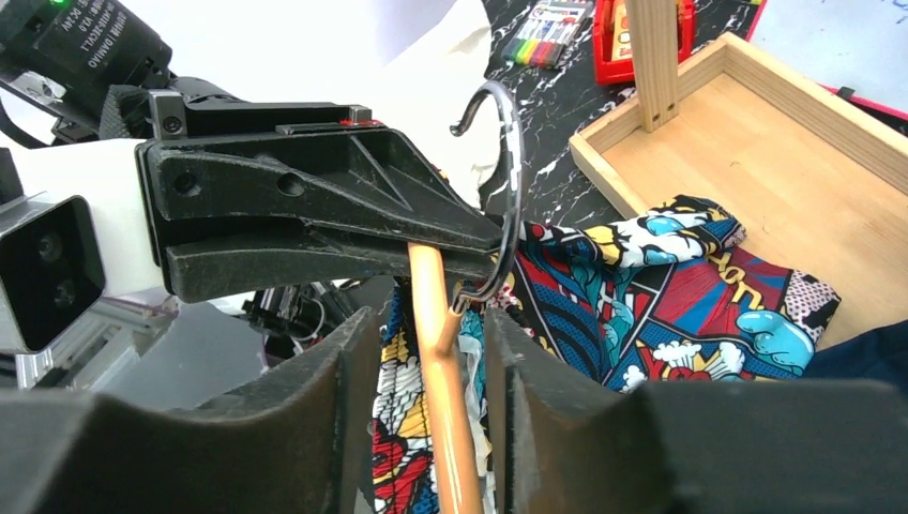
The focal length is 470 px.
(1) How close are the fingertips to the navy garment at (872, 356), distance-wise, in m?
Solution: About 0.430 m.
